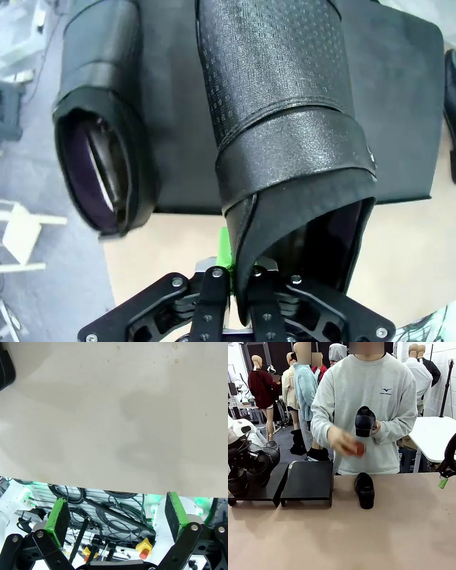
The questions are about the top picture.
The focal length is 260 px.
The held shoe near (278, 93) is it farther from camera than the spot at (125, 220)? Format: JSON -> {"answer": false}
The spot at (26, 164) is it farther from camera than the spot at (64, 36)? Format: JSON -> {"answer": true}
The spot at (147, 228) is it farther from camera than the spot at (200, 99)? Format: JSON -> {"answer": true}
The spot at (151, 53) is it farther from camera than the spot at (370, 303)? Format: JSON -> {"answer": false}
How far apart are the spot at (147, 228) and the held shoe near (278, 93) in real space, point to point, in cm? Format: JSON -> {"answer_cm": 30.2}
